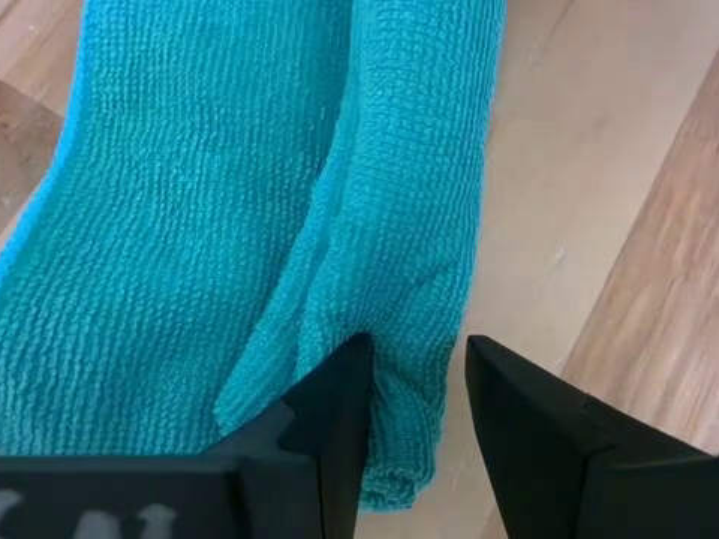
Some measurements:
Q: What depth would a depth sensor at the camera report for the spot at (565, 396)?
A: Around 7 cm.
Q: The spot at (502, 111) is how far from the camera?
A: Around 12 cm.
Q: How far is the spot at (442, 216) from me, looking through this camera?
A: Around 10 cm.
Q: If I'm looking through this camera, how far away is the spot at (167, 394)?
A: Around 10 cm.
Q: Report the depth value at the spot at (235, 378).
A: Around 10 cm.
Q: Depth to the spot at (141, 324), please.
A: Around 10 cm.
